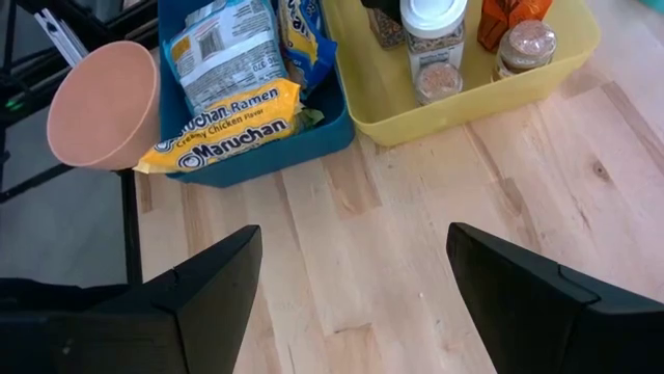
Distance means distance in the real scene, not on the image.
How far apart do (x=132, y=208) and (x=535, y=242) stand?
0.424 m

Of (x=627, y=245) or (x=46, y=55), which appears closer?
(x=627, y=245)

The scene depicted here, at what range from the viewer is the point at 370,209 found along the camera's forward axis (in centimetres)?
31.5

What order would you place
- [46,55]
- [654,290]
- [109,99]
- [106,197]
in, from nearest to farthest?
1. [654,290]
2. [109,99]
3. [46,55]
4. [106,197]

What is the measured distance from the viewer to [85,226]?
5.079 feet

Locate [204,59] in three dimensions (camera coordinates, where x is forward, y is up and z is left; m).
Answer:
(0.332, 0.122, 0.124)

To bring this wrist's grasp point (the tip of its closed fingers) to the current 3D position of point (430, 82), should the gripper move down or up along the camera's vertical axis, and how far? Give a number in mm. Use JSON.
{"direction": "up", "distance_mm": 99}

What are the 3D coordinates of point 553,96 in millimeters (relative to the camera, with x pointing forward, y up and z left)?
(294, 77, -196)

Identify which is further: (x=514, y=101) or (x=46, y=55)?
(x=46, y=55)

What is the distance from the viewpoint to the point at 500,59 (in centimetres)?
27.5

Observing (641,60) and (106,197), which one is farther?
(106,197)

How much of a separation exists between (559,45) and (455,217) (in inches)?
6.09

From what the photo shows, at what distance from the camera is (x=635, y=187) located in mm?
256

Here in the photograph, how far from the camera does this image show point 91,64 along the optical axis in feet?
1.271

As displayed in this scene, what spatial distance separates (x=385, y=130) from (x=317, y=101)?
107mm

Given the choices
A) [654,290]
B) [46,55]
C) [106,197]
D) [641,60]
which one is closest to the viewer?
[654,290]

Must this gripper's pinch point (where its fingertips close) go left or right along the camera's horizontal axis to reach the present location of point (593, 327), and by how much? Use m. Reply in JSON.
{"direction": "right", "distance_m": 0.036}

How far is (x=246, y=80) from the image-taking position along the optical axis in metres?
0.319

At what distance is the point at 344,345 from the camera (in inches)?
11.32

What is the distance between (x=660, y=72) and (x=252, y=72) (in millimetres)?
346

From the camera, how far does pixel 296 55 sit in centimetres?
31.9

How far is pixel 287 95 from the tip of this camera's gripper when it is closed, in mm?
170

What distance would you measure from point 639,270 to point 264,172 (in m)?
0.321

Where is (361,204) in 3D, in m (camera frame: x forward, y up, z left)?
(0.319, -0.019, -0.029)

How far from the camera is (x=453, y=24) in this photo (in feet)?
0.768

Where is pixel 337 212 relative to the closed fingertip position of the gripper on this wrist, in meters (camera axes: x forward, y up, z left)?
(0.214, -0.009, 0.004)

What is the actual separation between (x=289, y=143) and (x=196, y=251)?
0.165 metres
